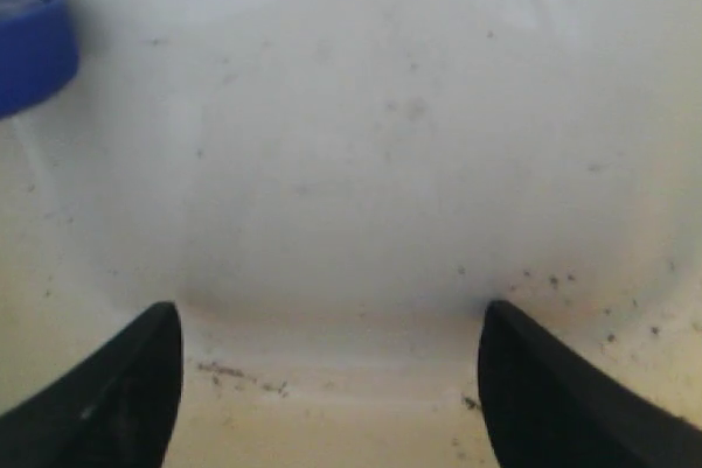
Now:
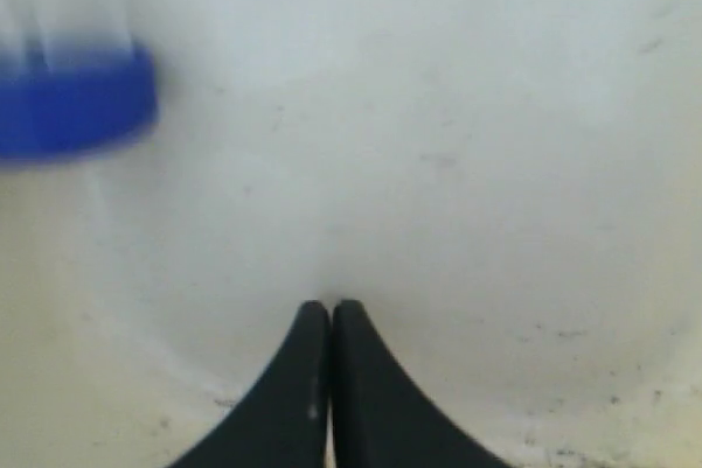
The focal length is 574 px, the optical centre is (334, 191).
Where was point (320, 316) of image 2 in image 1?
on the gripper
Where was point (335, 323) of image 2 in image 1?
on the gripper
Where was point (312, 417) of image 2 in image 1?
on the gripper
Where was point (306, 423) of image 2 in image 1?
on the gripper
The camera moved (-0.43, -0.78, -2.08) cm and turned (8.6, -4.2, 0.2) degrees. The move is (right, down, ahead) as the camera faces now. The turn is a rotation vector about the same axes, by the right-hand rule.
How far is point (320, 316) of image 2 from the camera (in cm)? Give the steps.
Match in image 1: it moves with the camera, so can't triangulate
Depth by eye ≈ 10.8 cm
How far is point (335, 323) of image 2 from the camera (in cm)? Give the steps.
Match in image 1: it moves with the camera, so can't triangulate
Depth by eye ≈ 10.6 cm
